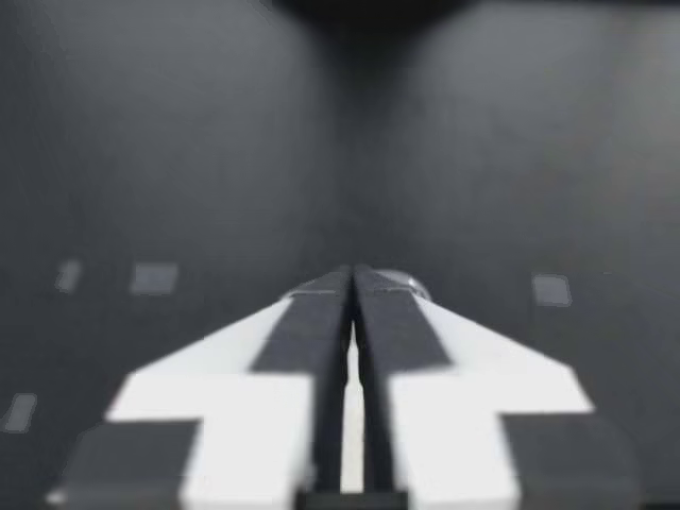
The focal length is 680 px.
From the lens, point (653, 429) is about 32 centimetres away.
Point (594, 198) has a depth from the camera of 42 centimetres.
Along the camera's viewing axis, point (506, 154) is 44 centimetres out.
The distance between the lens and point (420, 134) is 45 centimetres.
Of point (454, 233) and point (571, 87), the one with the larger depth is point (571, 87).
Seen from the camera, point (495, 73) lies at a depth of 49 centimetres.
